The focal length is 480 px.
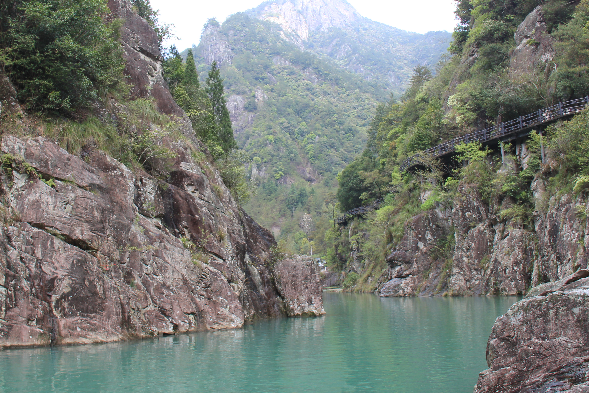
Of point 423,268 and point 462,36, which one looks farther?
point 462,36

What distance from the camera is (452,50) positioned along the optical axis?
60888 mm

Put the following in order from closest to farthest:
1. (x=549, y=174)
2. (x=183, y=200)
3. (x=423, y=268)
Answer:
(x=183, y=200), (x=549, y=174), (x=423, y=268)

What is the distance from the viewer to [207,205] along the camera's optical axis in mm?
23025

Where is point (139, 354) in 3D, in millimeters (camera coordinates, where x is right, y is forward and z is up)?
(-4365, 13338, -4421)

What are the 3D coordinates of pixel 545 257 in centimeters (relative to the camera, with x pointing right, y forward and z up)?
(1694, 3386, -409)

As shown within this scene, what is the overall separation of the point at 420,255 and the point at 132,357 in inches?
1610

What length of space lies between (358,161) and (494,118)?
3032 cm

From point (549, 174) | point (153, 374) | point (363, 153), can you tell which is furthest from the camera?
point (363, 153)

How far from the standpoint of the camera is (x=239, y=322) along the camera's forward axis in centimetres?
2041

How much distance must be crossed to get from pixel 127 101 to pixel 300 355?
1566cm

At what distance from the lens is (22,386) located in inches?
357

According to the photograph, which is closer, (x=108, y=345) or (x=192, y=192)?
(x=108, y=345)

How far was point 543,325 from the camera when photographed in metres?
7.17

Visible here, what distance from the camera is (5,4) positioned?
712 inches

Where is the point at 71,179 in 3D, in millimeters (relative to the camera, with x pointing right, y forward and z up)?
(-7871, 16591, 599)

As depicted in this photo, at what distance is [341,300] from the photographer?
46.6 m

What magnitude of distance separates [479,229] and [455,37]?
28.7 m

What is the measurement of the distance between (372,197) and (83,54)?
184ft

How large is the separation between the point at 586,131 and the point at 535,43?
1428cm

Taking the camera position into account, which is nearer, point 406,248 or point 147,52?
point 147,52

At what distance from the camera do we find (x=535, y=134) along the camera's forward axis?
37995 mm

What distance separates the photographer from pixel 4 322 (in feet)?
43.2
